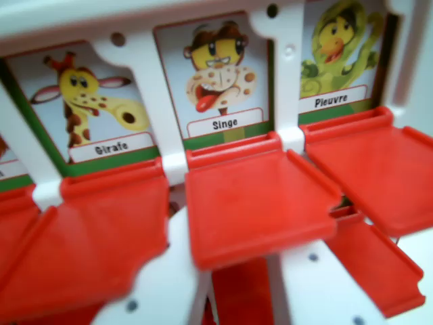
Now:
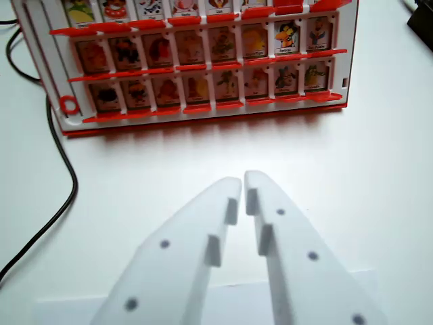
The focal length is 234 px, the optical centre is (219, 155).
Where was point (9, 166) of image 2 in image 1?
out of view
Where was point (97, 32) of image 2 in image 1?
out of view
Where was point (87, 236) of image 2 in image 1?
out of view
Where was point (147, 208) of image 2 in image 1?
out of view
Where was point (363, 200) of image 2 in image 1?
out of view
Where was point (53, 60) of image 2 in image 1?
out of view
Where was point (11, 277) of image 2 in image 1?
out of view
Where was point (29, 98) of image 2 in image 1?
out of view
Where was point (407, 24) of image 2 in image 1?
out of view
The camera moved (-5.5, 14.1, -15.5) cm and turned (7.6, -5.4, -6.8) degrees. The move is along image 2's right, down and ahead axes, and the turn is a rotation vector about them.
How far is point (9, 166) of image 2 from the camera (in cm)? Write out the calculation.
Same point in image 1: out of view, so can't triangulate
Estimated depth ≈ 24.5 cm
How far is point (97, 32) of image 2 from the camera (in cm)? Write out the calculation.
Same point in image 1: out of view, so can't triangulate
Estimated depth ≈ 21.1 cm
